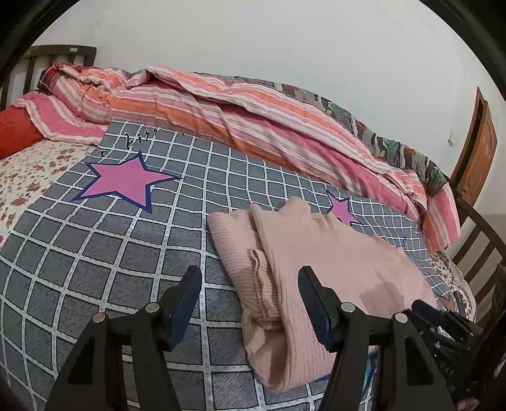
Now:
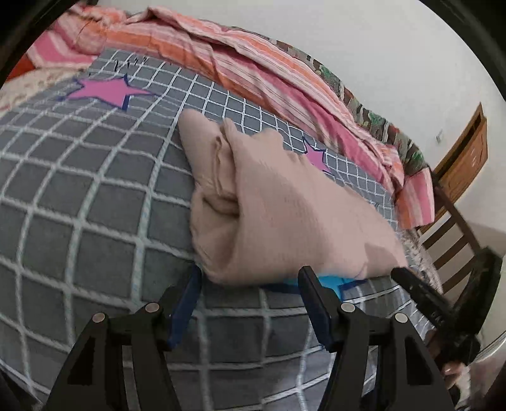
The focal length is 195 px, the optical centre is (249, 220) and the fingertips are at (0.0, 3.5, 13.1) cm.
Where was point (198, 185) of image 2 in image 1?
[244, 307]
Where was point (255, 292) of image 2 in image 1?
[303, 387]
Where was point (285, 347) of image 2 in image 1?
out of view
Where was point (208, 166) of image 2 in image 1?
[250, 285]
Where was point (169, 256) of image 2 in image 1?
[232, 374]
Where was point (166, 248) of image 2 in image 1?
[228, 368]
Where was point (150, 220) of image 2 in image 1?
[210, 349]
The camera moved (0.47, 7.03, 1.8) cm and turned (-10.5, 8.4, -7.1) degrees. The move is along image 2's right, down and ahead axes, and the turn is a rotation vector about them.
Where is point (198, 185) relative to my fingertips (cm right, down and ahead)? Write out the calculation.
Same point in image 1: (244, 307)
Lens distortion: too large to triangulate
Estimated depth ≈ 14.8 cm
Right of the camera ≈ -4.1 cm
Down from the camera ≈ -2.7 cm
From the fingertips = (right, down, depth) - fingertips = (-4.1, -2.7, 14.8) - (0.0, 3.5, 13.1) = (-4.1, -6.2, 1.7) cm
Between the fingers? no
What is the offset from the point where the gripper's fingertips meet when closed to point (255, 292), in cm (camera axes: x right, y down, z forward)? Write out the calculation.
Same point in image 1: (303, 387)
Lens distortion: too large to triangulate
Estimated depth ≈ 12.4 cm
Right of the camera ≈ 0.3 cm
Down from the camera ≈ 4.8 cm
From the fingertips = (right, down, depth) - fingertips = (0.3, 4.8, 12.4) - (0.0, 3.5, 13.1) = (0.3, 1.3, -0.7) cm
Between the fingers? maybe
